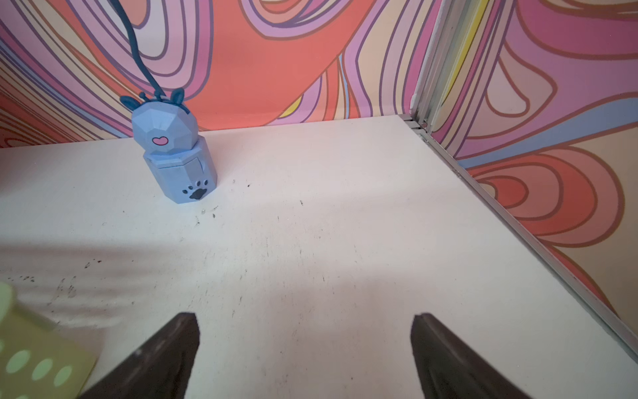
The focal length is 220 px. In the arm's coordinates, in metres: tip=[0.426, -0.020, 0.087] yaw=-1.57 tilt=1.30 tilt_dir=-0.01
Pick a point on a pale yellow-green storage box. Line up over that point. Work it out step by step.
Pale yellow-green storage box: pixel (45, 364)
Spot straight below the gripper: (309, 376)
Error right in the picture: about -0.146 m
Error up in the picture: about -0.004 m
Picture right, in the arm's axes = (cos(yaw), sin(yaw)) = (cos(-1.57), sin(-1.57)) = (0.001, -1.000)
Picture up, in the arm's axes = (-sin(yaw), cos(yaw)) = (1.000, 0.001)
Move = error right * picture right + error up * picture up = -0.146 * (0.001, -1.000) + (-0.004) * (1.000, 0.001) = (-0.004, 0.146) m
Target = tip + move = (0.426, -0.020) + (-0.004, 0.146) = (0.422, 0.126) m
Distance to move = sqrt((-0.004)^2 + 0.146^2) = 0.146 m
Lined up before moving (within 0.02 m)? 0.146 >= 0.02, so no
